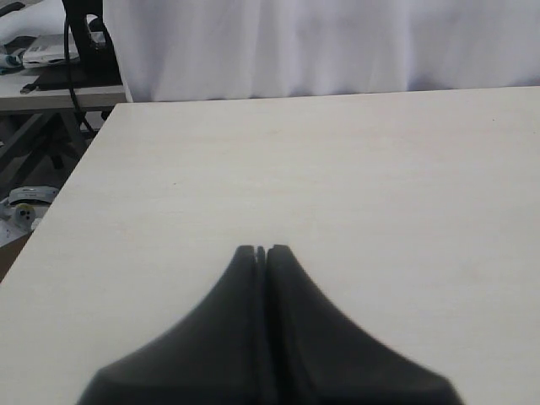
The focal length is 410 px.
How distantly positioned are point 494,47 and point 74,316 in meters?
0.643

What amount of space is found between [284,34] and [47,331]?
460 millimetres

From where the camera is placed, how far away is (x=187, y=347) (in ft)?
0.208

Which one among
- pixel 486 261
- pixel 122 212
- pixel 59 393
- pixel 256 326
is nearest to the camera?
pixel 256 326

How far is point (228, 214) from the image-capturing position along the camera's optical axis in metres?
0.420

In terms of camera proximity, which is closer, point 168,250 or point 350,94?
point 168,250

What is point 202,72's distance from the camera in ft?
2.022

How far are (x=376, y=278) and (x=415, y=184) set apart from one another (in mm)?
148

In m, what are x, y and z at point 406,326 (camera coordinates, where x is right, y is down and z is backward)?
(0.101, 0.104, -0.306)

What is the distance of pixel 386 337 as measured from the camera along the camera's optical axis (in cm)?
30.0

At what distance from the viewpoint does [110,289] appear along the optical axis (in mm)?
347

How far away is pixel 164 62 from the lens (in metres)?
0.607

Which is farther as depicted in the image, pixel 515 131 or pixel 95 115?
pixel 95 115

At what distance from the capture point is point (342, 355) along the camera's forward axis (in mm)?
62

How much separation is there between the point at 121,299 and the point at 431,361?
23.7cm

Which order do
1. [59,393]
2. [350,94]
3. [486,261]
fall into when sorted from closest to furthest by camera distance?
[59,393]
[486,261]
[350,94]

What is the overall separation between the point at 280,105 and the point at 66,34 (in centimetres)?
35.8

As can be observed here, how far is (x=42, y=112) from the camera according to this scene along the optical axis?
0.749 meters

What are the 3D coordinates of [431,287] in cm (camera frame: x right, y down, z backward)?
(13.0, 8.3, -33.4)

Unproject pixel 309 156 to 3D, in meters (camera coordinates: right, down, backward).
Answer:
(0.050, -0.033, -0.505)

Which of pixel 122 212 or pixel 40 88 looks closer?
pixel 122 212

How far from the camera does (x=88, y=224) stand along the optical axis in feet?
1.365

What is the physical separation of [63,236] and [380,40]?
485 millimetres
